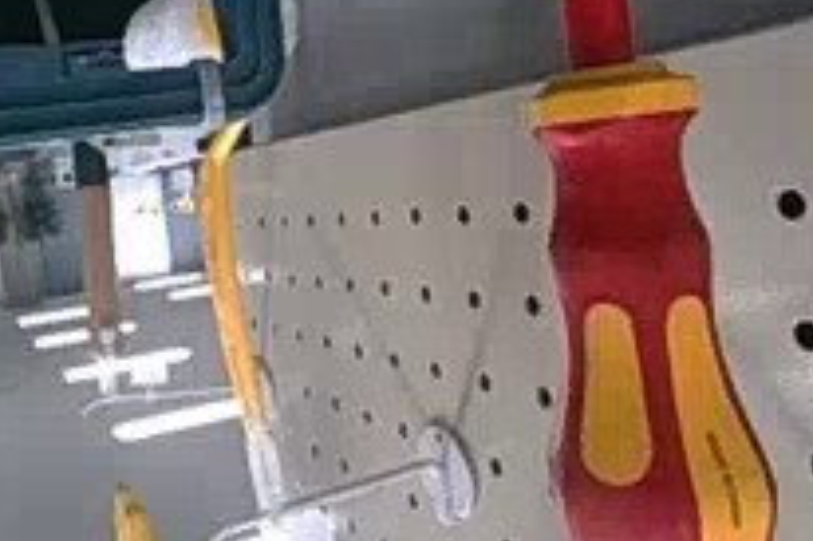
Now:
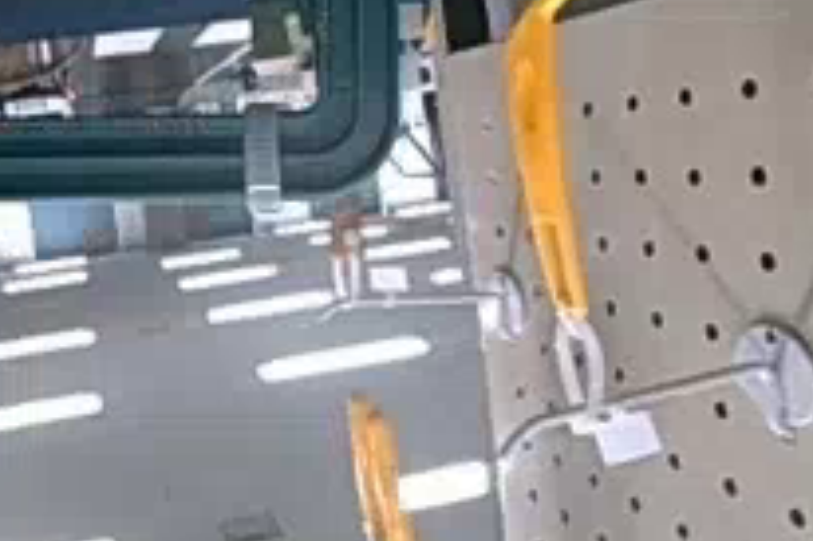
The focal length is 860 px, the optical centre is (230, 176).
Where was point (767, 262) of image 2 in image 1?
[435, 371]
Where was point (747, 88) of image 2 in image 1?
[414, 216]
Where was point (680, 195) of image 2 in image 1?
[377, 305]
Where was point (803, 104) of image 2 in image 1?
[449, 234]
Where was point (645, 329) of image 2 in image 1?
[359, 425]
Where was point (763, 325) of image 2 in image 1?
[434, 427]
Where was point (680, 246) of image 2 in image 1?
[379, 352]
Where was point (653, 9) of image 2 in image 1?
[350, 137]
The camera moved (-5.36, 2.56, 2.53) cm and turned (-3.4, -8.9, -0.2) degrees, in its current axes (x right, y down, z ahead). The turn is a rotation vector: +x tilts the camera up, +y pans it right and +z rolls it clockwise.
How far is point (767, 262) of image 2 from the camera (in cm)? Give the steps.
Same point in image 1: (435, 371)
Lens distortion: small
Corrected for the turn = (435, 371) rotated by (3.4, 8.9, 0.2) degrees = (579, 327)
Shift in x = 579 − 767 = -188 px
Pixels from centre = 579 − 230 = 349 px
Depth = (focal length × move right − pixels from centre × move ahead) / shift = (860 × (-5.36) − 349 × 2.53) / (-188) = (-4609.6 − 882.97) / (-188) = -5492.57 / (-188) = 29.2 cm
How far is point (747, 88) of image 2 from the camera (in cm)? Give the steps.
Same point in image 1: (414, 216)
Lens distortion: small
Corrected for the turn = (414, 216) rotated by (3.4, 8.9, 0.2) degrees = (559, 166)
Shift in x = 559 − 747 = -188 px
Pixels from centre = 559 − 230 = 329 px
Depth = (focal length × move right − pixels from centre × move ahead) / shift = (860 × (-5.36) − 329 × 2.53) / (-188) = (-4609.6 − 832.37) / (-188) = -5441.97 / (-188) = 28.9 cm
